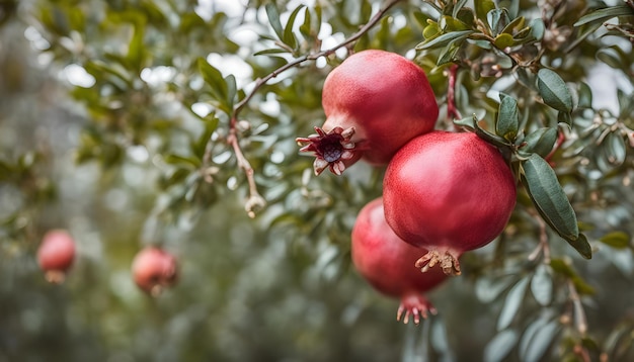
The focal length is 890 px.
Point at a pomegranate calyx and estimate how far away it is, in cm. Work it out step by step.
Position in the image: (329, 149)
Edge pixels: (300, 151), (354, 146)
Apparent size = √((354 − 300)² + (151 − 146)²) = 54 px
Actual size ≈ 3.5 cm
Depth = focal length × actual size ÷ apparent size = 890 × 3.5 ÷ 54 = 57.7 cm
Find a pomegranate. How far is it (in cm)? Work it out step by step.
Position in the image: (448, 196)
Edge pixels: (419, 267), (473, 133)
Apparent size = √((473 − 419)² + (267 − 133)²) = 144 px
Actual size ≈ 8.9 cm
Depth = focal length × actual size ÷ apparent size = 890 × 8.9 ÷ 144 = 55.0 cm
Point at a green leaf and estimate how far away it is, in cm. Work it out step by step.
Position in the image: (549, 196)
Edge pixels: (528, 158), (573, 239)
Apparent size = √((573 − 528)² + (239 − 158)²) = 93 px
Actual size ≈ 5.6 cm
Depth = focal length × actual size ÷ apparent size = 890 × 5.6 ÷ 93 = 53.6 cm
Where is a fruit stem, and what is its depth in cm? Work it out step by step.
Position in the image: (452, 96)
Edge pixels: (452, 65), (452, 124)
Apparent size = 124 − 65 = 59 px
Actual size ≈ 4.2 cm
Depth = focal length × actual size ÷ apparent size = 890 × 4.2 ÷ 59 = 63.4 cm
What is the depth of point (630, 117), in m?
0.692
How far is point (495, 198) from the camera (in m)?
0.547
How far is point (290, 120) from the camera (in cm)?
80.2
